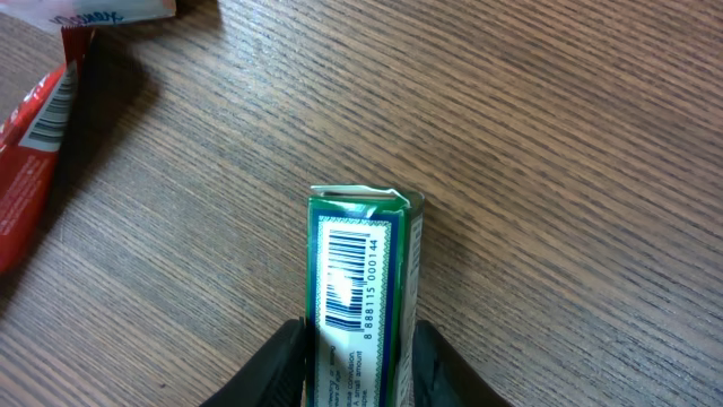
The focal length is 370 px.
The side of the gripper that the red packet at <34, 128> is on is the left.
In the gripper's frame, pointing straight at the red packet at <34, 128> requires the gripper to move up.
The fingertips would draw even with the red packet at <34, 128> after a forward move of 44 millimeters.
